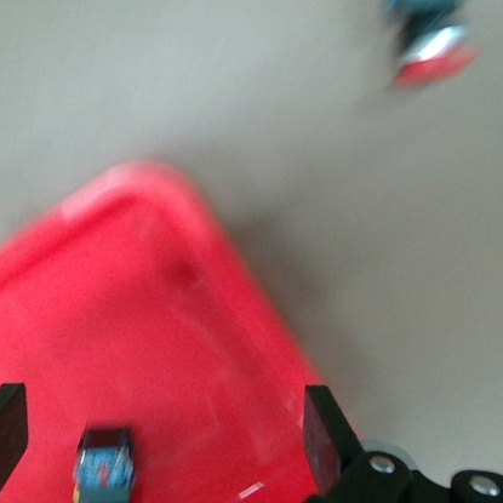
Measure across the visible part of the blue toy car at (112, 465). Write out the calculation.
True size ≈ 3.6 cm
Endpoints: (76, 465), (133, 465)
Size in pixels = 133 − 76 = 57 px
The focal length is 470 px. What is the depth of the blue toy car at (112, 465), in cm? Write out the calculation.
Depth = focal length × true size / size in pixels = 470 × 3.6 / 57 = 29.7 cm
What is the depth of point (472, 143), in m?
0.293
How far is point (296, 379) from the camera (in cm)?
30.9
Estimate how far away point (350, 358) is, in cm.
32.0
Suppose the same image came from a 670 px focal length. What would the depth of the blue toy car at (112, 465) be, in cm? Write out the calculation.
Depth = focal length × true size / size in pixels = 670 × 3.6 / 57 = 42.3 cm
